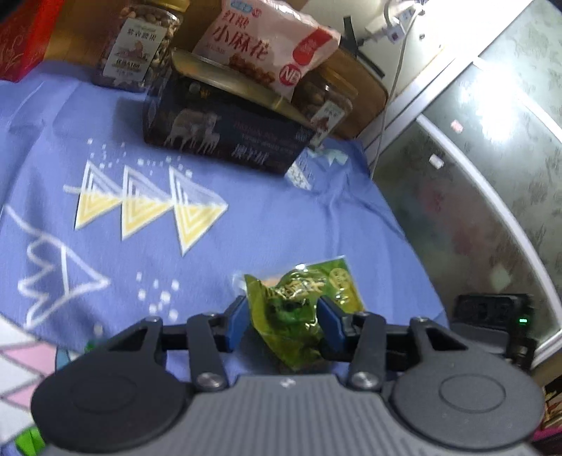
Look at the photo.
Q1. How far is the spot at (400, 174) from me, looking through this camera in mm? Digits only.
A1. 658

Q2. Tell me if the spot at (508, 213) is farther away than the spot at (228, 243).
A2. Yes

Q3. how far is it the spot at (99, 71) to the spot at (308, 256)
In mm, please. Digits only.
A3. 370

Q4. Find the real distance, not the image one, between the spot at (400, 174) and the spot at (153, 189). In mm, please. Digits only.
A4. 643

